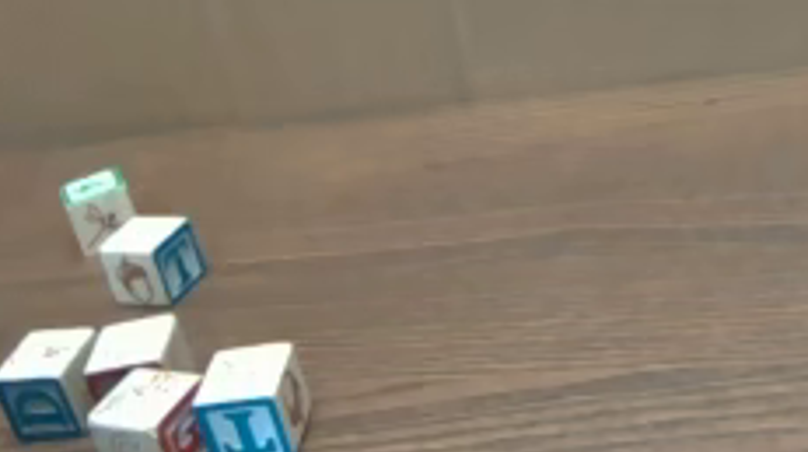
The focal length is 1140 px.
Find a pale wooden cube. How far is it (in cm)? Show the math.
Location: (152, 450)
Edges: (92, 429), (194, 429)
Size in pixels = 194 - 92 = 102 px
Physical size ≈ 3.6 cm
Depth = focal length * physical size / size in pixels = 1140 * 3.6 / 102 = 40.2 cm
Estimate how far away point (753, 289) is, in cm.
43.9
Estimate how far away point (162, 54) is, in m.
0.684
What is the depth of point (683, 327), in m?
0.426
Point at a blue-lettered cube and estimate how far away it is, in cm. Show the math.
Location: (250, 401)
Edges: (197, 414), (308, 402)
Size in pixels = sqrt((308 - 197)^2 + (414 - 402)^2) = 112 px
Physical size ≈ 3.8 cm
Depth = focal length * physical size / size in pixels = 1140 * 3.8 / 112 = 38.7 cm
